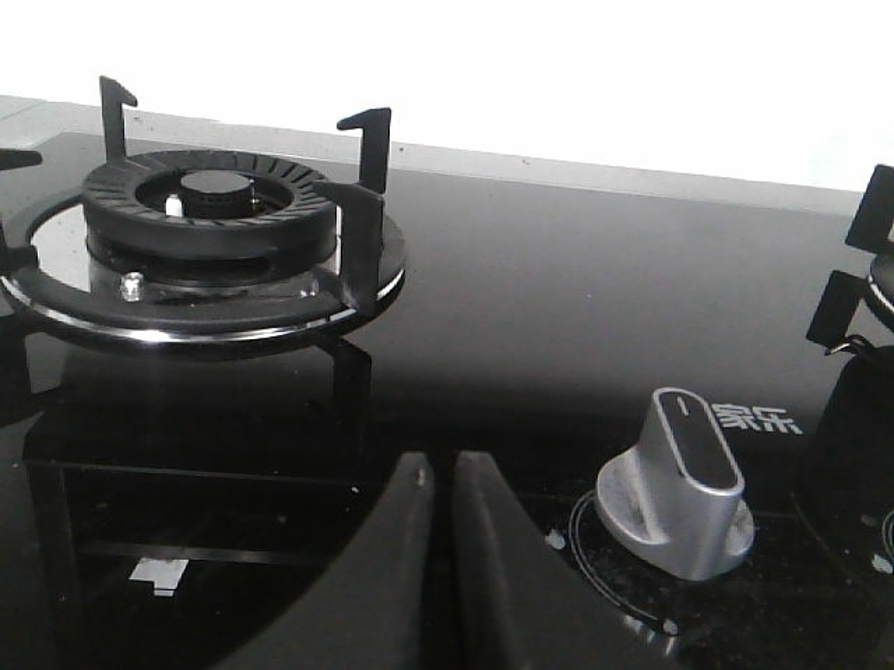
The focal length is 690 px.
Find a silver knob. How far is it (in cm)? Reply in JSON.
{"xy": [676, 486], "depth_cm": 17.1}
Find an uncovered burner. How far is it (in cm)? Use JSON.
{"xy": [210, 224], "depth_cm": 27.9}
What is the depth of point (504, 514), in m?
0.091
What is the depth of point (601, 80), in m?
0.552
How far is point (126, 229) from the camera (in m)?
0.279
